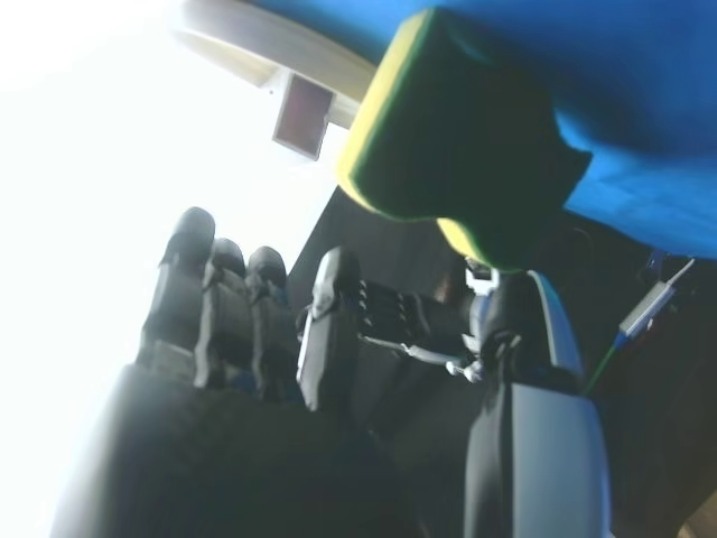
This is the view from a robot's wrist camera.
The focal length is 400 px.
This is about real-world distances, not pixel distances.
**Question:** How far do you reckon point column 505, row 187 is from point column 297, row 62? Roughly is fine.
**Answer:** approx 12 centimeters

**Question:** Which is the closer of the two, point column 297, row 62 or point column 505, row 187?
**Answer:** It looks like point column 505, row 187 is nearer.

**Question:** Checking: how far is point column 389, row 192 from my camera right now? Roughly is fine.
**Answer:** The camera is 14 centimeters from point column 389, row 192.

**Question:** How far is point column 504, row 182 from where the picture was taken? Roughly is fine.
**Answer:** Point column 504, row 182 sits about 15 centimeters away.

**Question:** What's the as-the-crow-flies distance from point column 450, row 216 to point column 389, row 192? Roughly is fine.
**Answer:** Estimated: 3 centimeters.

